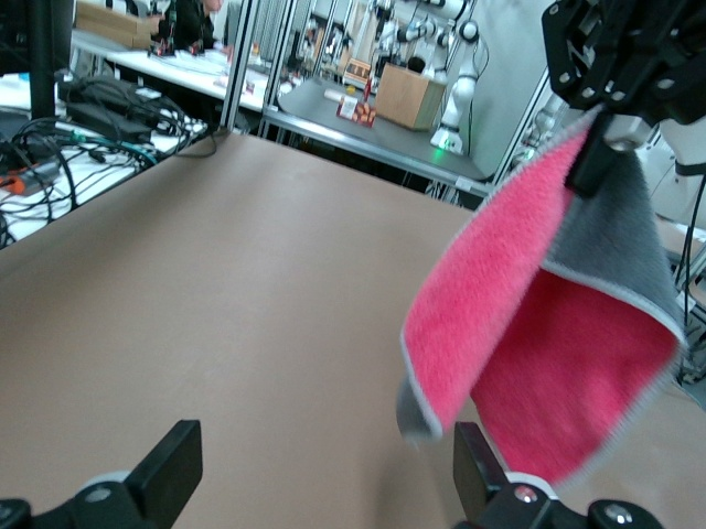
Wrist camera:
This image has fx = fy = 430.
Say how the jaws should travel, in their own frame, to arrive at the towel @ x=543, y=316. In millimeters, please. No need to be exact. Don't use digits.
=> one hundred forty-one millimetres to the right, seventeen millimetres up and one hundred thirty-seven millimetres forward
